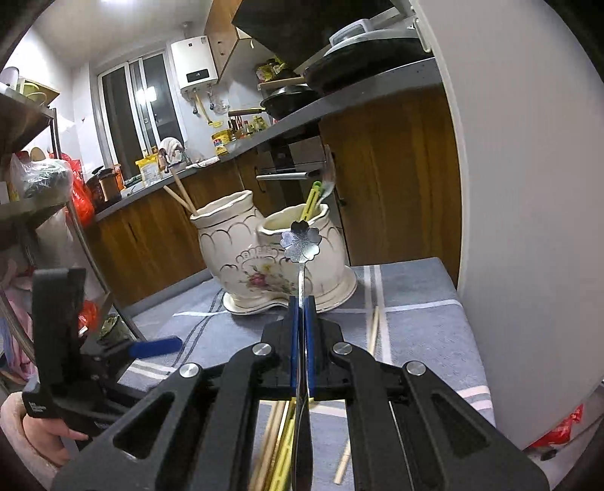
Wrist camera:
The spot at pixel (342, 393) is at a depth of 0.066 m.
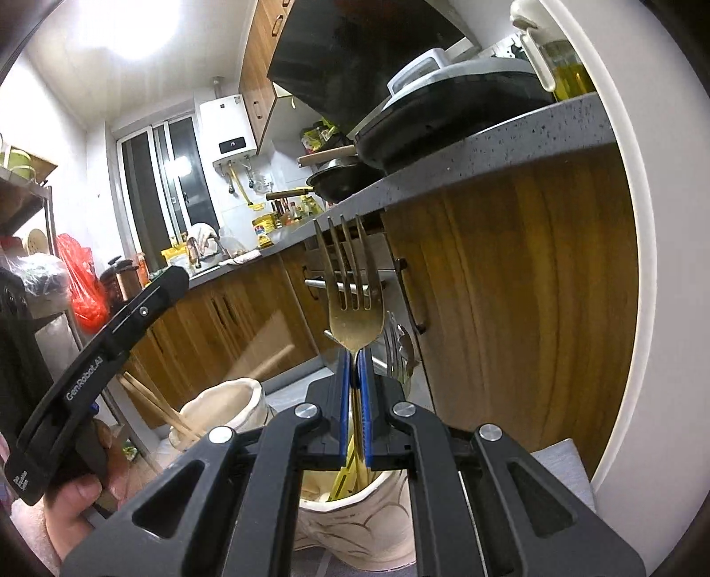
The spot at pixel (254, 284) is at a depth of 1.419 m.
